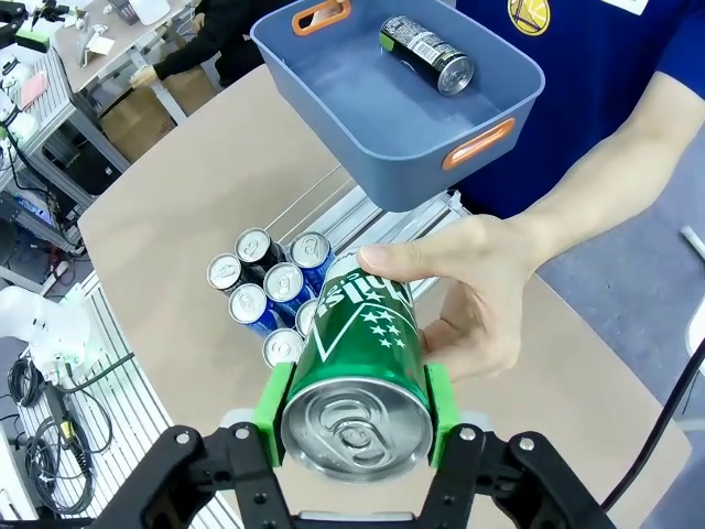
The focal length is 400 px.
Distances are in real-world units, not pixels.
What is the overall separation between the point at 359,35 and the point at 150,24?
4.715ft

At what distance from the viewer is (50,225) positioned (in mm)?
1578

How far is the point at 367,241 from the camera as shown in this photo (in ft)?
2.09

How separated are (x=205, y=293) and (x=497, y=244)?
21.88 inches

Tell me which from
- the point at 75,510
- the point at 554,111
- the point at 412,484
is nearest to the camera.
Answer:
the point at 554,111

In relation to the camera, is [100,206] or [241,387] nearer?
[241,387]

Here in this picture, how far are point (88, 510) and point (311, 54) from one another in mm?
1029

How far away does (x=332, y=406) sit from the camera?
11.7 centimetres

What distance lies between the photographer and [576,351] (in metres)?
0.53

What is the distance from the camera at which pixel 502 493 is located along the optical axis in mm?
95

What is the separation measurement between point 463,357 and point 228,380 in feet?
1.51

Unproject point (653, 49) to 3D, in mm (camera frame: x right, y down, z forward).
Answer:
(340, -253, 298)

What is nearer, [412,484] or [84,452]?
[412,484]

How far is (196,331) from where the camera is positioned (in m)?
0.64

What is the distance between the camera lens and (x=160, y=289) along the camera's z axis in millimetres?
676

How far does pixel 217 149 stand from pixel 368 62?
46.1cm

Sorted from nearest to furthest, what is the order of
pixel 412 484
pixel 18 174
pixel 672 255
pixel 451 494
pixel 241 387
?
pixel 451 494, pixel 412 484, pixel 241 387, pixel 672 255, pixel 18 174

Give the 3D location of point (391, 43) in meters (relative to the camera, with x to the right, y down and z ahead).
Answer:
(0.045, -0.261, 0.397)

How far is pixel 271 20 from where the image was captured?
1.236ft

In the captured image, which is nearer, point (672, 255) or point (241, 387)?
point (241, 387)

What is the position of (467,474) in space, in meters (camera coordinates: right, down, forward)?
(0.029, 0.051, 0.088)

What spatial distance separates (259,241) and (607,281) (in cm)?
153.2

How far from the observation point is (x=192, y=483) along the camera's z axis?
9.5 cm
